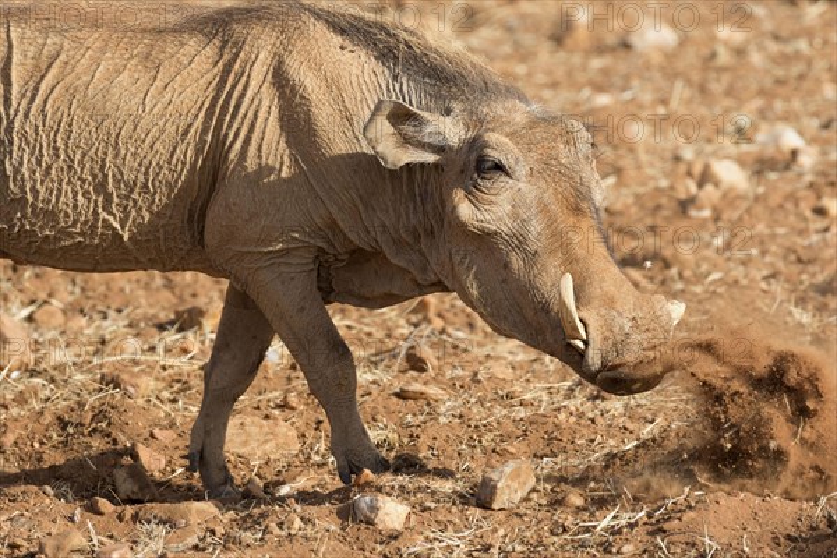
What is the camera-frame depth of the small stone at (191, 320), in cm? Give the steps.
Edges: (174, 316), (205, 316)
Physical size across the view ~ 19.8 cm
Size in pixels = 205 - 174 = 31 px
Focal length ~ 3070 px
Distance = focal length * physical size / size in pixels = 3070 * 19.8 / 31 = 1960.8 cm
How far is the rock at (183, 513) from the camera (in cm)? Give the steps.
Edges: (136, 516), (220, 511)
Physical size across the view ~ 35.8 cm
Size in pixels = sqrt((220 - 136)**2 + (516 - 511)**2) = 84 px
Distance = focal length * physical size / size in pixels = 3070 * 35.8 / 84 = 1308.4 cm
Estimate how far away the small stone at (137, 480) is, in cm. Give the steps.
Edges: (113, 484), (153, 484)
Physical size across the view ~ 19.7 cm
Size in pixels = 153 - 113 = 40 px
Distance = focal length * physical size / size in pixels = 3070 * 19.7 / 40 = 1512.0 cm
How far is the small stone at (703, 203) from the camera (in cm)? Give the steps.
Edges: (712, 183), (695, 218)
Physical size across the view ~ 29.0 cm
Size in pixels = sqrt((712 - 695)**2 + (218 - 183)**2) = 39 px
Distance = focal length * physical size / size in pixels = 3070 * 29.0 / 39 = 2282.8 cm
